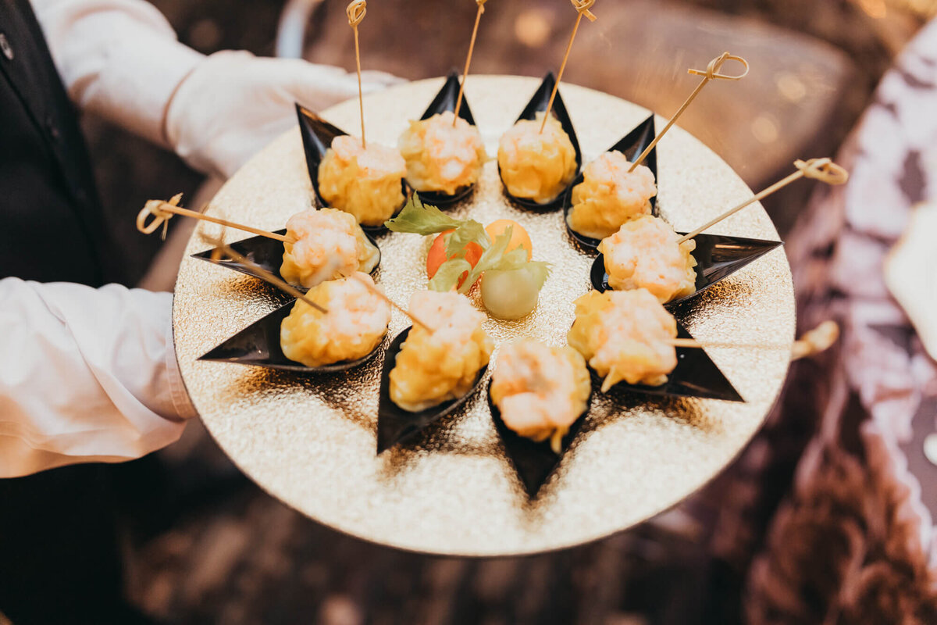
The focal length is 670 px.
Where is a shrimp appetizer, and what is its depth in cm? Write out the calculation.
Position in the image: (439, 352)
Endpoints: (412, 412), (464, 296)
Size in the image = √((464 − 412)² + (412 − 296)²) = 127 px
Actual size ≈ 6.0 cm
Distance = focal length × actual size / size in the image = 670 × 6.0 / 127 = 31.7 cm
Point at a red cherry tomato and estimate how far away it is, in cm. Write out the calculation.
Position in the image: (441, 255)
Endpoints: (426, 257), (483, 250)
Size in the image = √((483 − 426)² + (257 − 250)²) = 57 px
Actual size ≈ 3.2 cm
Distance = focal length × actual size / size in the image = 670 × 3.2 / 57 = 37.6 cm
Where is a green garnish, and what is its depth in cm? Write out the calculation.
Position in the image: (459, 245)
Endpoints: (392, 219), (545, 281)
Size in the image = √((545 − 392)² + (281 − 219)²) = 165 px
Actual size ≈ 8.7 cm
Distance = focal length × actual size / size in the image = 670 × 8.7 / 165 = 35.3 cm
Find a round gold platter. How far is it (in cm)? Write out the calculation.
Position in the image: (468, 446)
Endpoints: (183, 376), (792, 333)
Size in the image = √((792 − 183)² + (376 − 333)²) = 611 px
Actual size ≈ 29.5 cm
Distance = focal length × actual size / size in the image = 670 × 29.5 / 611 = 32.3 cm
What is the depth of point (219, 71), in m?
0.51
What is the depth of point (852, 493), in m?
0.39
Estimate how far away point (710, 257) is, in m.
0.36
